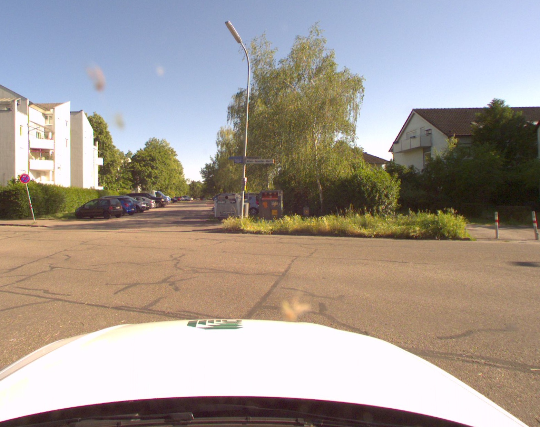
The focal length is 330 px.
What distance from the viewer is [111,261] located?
771cm

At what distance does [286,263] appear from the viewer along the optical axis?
7945mm

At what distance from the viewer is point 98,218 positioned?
23.1 meters

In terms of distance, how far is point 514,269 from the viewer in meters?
7.66

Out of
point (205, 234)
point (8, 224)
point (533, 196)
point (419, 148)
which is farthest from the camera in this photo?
point (419, 148)

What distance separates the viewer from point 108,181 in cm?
7098

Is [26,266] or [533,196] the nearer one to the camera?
[26,266]

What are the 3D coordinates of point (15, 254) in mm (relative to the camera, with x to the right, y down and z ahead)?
(-7345, 1214, 8614)

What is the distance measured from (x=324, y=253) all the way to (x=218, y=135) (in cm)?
5550

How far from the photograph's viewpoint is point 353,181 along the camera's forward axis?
1893cm

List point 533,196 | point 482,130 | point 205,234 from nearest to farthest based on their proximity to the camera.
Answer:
point 205,234 → point 533,196 → point 482,130

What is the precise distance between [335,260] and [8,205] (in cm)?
2597

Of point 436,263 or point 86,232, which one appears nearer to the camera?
point 436,263

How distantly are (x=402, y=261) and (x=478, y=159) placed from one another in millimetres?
15098

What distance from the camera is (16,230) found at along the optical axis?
16.2m

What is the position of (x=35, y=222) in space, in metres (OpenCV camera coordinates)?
(-15.10, 0.63, 19.33)

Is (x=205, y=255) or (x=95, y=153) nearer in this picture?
(x=205, y=255)

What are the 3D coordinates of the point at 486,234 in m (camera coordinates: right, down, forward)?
(7.94, 0.72, 14.45)

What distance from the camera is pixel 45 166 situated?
3842cm

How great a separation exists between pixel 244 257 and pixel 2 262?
20.3ft

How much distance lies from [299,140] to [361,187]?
13.2 ft

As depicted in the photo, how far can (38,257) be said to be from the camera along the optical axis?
814 cm

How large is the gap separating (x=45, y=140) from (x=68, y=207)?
50.6 feet
